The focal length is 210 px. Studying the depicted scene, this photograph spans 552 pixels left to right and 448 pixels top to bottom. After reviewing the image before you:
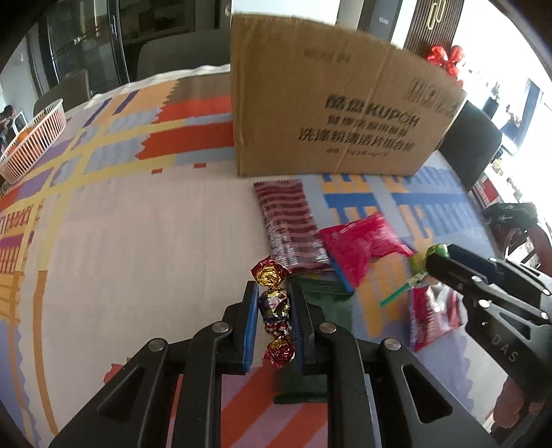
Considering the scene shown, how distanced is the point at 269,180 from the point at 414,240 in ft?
0.538

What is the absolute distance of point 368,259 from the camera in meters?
0.145

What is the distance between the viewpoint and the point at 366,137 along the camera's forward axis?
17.1cm

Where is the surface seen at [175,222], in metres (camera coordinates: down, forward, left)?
(-0.010, 0.173, 0.086)

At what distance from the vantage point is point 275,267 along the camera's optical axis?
0.408ft

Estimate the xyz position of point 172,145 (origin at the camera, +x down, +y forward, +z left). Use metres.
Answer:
(-0.111, 0.227, 0.126)

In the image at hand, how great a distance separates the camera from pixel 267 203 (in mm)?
184

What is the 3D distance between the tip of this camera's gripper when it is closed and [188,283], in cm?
6.6

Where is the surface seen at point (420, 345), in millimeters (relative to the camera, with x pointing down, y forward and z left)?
(89, 121, -117)

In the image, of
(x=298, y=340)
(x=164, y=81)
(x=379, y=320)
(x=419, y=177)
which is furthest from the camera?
(x=164, y=81)

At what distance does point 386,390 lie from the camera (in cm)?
4.6

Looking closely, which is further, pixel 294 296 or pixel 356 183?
pixel 356 183

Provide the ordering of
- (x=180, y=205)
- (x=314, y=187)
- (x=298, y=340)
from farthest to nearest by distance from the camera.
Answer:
1. (x=314, y=187)
2. (x=180, y=205)
3. (x=298, y=340)

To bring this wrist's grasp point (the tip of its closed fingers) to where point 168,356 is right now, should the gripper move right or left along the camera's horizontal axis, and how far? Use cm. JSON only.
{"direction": "left", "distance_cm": 3.8}

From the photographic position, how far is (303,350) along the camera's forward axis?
0.221 ft

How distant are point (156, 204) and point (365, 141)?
21.1cm

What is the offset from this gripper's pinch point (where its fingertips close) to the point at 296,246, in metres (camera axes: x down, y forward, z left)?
(-0.025, 0.031, -0.018)

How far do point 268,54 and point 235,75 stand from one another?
0.029 metres

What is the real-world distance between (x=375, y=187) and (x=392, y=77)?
0.427ft

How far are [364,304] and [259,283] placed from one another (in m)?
0.091

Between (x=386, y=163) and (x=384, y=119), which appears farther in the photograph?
(x=386, y=163)

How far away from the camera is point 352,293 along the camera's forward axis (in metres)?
0.149

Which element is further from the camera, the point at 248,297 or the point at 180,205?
the point at 180,205

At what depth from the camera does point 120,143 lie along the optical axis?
0.754ft

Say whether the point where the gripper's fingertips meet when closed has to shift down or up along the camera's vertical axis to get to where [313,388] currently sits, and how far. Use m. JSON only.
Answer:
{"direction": "down", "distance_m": 0.065}

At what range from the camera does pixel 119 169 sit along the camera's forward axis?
0.667ft

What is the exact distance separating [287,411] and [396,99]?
0.256m
